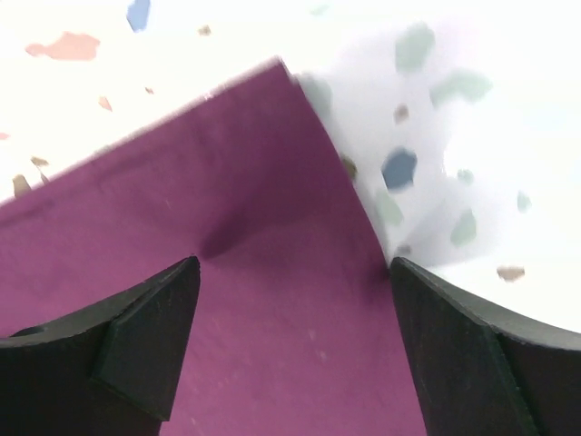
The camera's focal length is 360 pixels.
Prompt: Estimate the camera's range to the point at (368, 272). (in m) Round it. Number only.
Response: 0.16

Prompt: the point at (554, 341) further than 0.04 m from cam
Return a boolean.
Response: true

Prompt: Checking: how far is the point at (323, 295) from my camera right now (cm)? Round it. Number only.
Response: 16

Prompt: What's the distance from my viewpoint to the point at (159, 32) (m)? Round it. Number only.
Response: 0.12

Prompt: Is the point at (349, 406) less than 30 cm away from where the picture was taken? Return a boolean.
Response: true

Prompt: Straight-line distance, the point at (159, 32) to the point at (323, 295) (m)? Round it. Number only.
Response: 0.12

